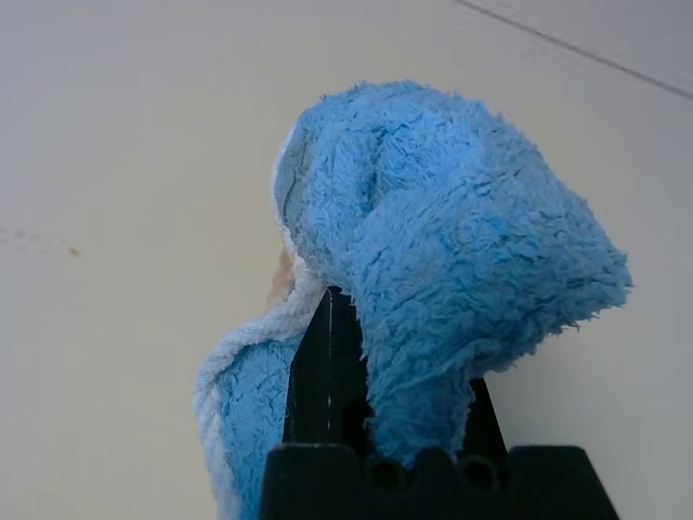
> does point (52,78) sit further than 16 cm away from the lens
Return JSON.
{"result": true}
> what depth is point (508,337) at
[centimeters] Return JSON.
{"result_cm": 7.8}
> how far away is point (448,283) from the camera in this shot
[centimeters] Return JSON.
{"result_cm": 7.9}
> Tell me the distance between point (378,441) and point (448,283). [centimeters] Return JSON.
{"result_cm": 3.2}
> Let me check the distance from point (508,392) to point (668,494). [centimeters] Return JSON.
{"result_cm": 9.0}
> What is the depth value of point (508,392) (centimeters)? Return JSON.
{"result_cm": 23.4}
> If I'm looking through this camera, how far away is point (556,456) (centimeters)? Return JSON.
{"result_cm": 6.1}
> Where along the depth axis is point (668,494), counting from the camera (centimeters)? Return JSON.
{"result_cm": 21.7}
